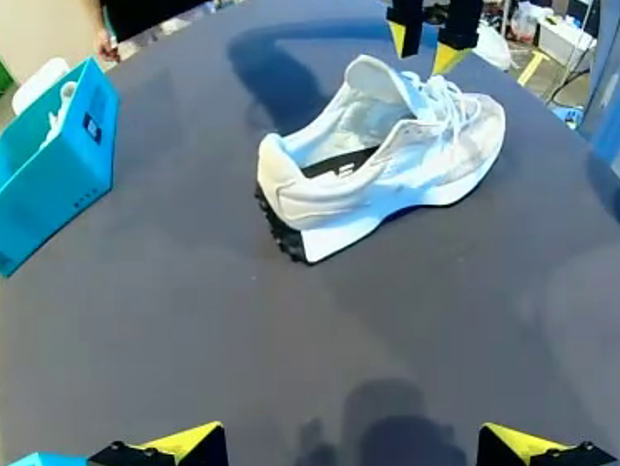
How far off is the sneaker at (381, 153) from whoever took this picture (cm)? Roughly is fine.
28
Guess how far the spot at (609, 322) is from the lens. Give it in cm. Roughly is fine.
24
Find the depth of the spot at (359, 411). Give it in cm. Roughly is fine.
26
